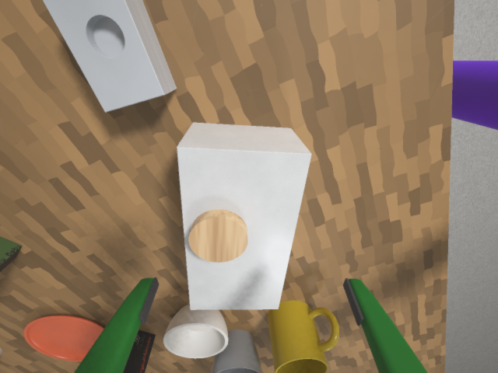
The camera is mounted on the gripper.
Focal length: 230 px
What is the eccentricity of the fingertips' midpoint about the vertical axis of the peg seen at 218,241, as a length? 3 cm
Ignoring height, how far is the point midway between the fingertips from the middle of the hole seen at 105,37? 15 cm
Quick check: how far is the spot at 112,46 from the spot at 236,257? 18 cm
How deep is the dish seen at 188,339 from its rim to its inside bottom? 3 cm
